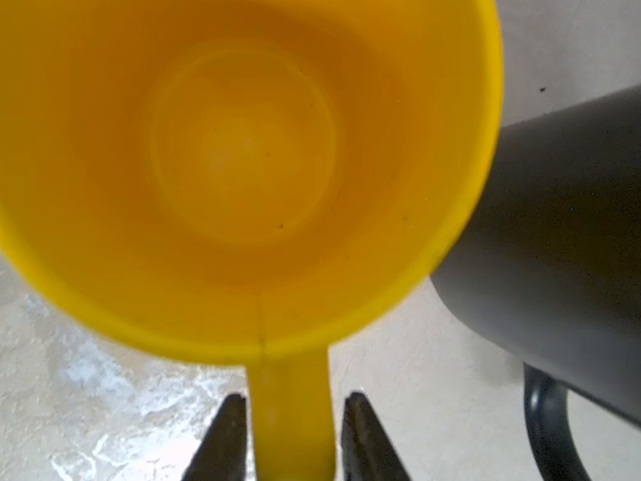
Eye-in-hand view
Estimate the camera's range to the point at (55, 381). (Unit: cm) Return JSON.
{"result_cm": 15.2}

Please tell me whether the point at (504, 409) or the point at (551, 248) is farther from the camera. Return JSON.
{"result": "point at (504, 409)"}

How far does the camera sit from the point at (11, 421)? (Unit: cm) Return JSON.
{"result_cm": 15.0}

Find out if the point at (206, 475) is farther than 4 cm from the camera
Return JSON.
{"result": true}

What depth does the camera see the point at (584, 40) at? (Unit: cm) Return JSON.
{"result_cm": 17.5}

